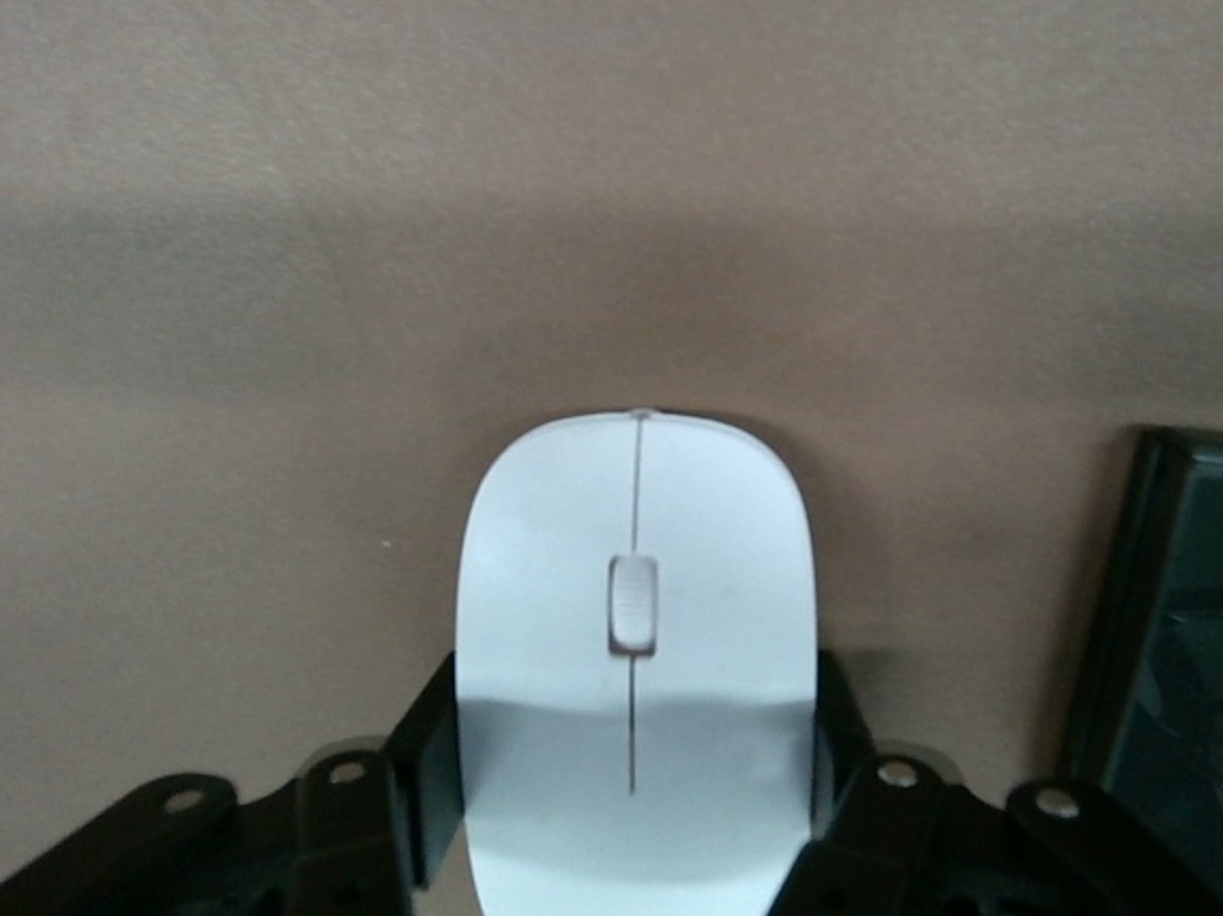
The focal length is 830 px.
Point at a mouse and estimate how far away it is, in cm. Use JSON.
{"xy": [636, 648], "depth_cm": 12.5}
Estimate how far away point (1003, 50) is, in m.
0.121
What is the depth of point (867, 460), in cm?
13.6
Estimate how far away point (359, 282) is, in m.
0.134
